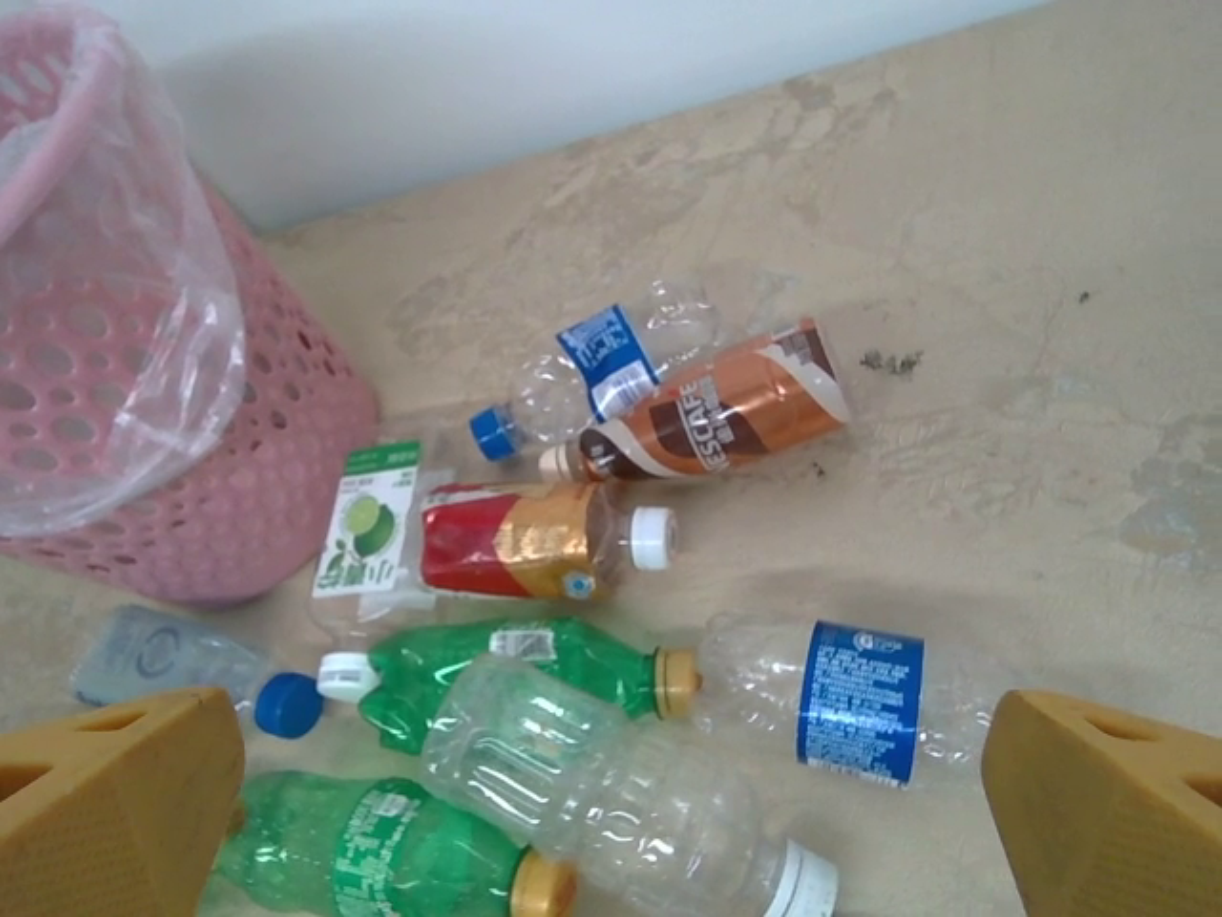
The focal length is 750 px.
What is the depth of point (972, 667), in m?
0.274
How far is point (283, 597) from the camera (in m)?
0.465
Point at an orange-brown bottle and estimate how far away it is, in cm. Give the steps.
Position in the image: (770, 396)
Endpoints: (672, 381), (708, 472)
Apparent span = sqrt((708 - 672)^2 + (472 - 381)^2) = 98 px
Actual span ≈ 4.9 cm
Distance from the camera = focal length * actual span / apparent span = 750 * 4.9 / 98 = 37.5 cm
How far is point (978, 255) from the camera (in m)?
0.419
